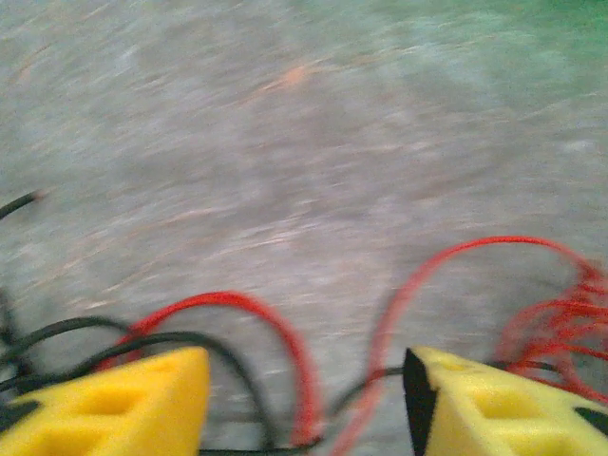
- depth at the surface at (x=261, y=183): 18.1 centimeters.
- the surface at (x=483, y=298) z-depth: 20.4 centimeters.
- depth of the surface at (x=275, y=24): 20.6 centimeters.
